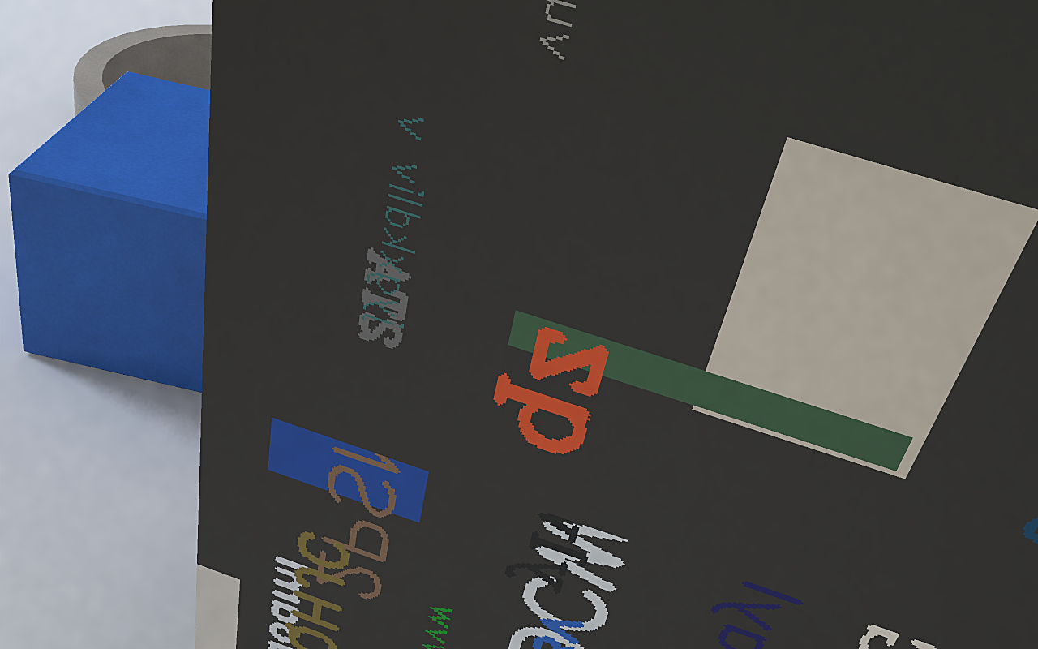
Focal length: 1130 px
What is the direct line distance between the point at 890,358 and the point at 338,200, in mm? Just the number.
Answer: 55
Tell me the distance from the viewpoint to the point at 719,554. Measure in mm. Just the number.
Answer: 123
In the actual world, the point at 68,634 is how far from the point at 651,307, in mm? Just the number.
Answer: 148
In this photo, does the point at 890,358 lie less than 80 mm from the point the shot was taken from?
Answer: nope
